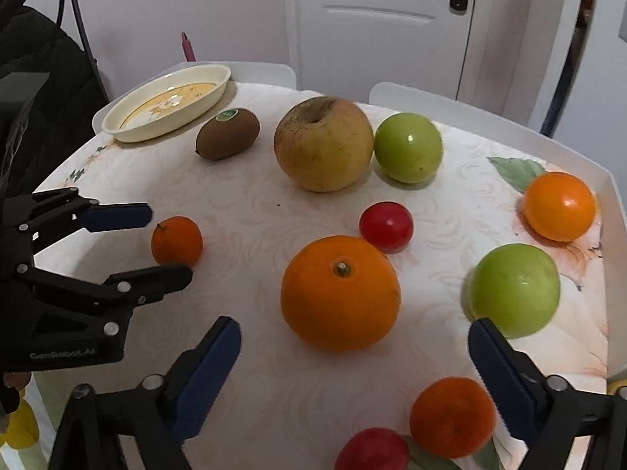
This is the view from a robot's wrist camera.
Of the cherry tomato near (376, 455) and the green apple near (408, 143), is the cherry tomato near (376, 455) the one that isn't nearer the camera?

No.

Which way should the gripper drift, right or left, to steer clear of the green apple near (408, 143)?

Left.

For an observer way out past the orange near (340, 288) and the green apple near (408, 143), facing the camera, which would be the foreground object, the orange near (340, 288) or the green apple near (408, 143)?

The green apple.

